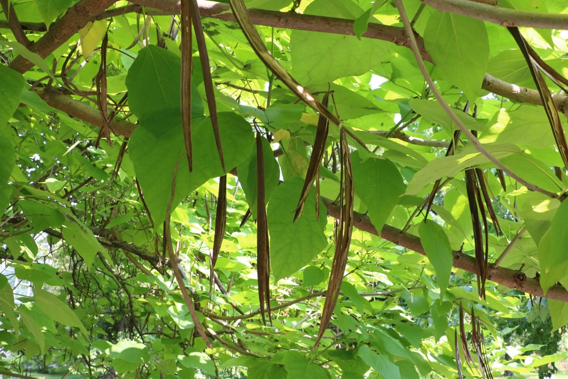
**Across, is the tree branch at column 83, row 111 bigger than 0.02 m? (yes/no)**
Yes

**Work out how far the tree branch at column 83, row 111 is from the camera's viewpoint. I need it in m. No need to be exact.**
1.8 m

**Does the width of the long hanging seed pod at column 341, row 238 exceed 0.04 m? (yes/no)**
No

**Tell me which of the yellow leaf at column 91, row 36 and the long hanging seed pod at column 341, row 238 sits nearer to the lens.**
The long hanging seed pod

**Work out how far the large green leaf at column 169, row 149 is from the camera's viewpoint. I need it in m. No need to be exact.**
1.1 m

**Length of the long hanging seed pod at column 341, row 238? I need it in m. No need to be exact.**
0.3 m

